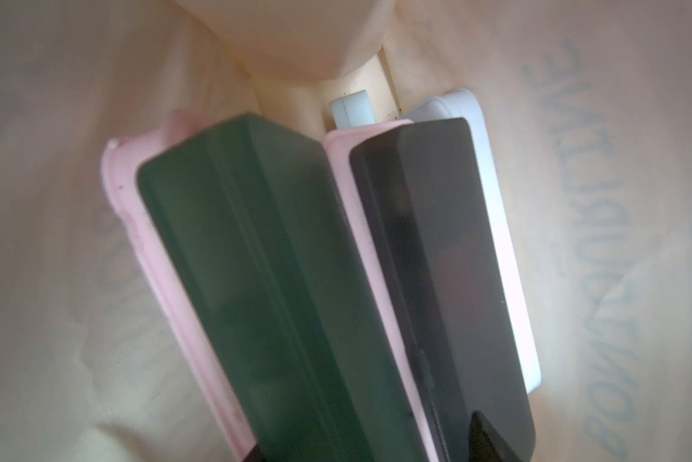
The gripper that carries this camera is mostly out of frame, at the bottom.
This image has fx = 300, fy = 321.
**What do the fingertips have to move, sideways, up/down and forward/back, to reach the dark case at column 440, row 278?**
right: 0.9 inches, up: 1.3 inches, forward: 1.3 inches

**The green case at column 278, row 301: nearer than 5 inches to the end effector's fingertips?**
yes

